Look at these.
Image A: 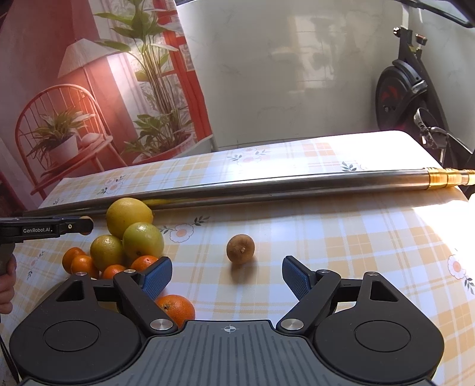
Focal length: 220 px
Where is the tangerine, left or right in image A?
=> left
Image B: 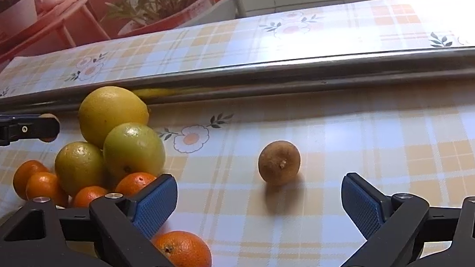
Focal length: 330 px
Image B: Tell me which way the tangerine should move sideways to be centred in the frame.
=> right
